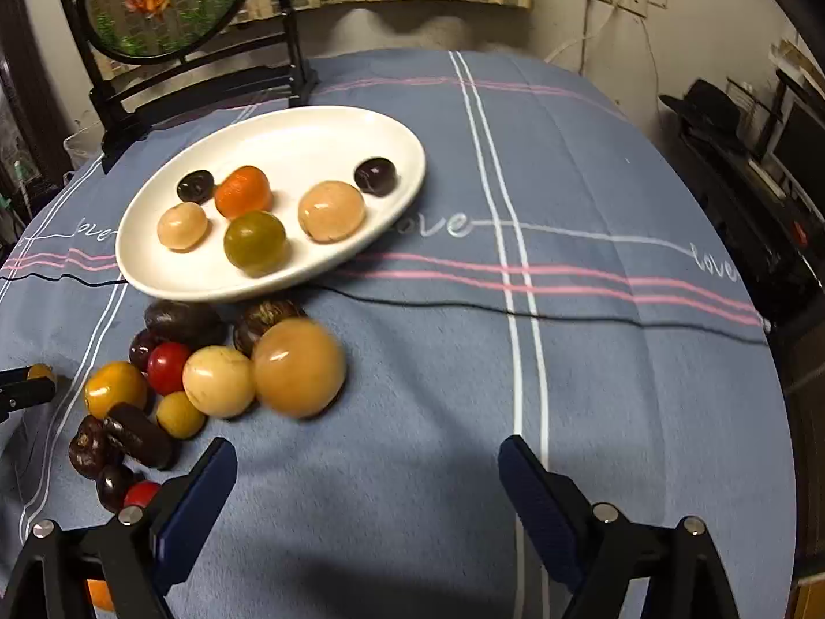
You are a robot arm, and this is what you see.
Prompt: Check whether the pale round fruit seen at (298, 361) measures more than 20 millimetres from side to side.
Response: yes

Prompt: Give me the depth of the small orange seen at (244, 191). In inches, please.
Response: The depth is 9.0 inches.

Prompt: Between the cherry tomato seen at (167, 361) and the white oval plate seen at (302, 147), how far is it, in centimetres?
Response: My estimate is 24.0 centimetres.

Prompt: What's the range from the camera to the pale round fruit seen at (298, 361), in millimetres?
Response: 153 millimetres from the camera.

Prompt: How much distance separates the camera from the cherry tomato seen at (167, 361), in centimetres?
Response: Close to 17.3 centimetres.

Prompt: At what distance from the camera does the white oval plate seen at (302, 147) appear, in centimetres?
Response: 30.0 centimetres from the camera.

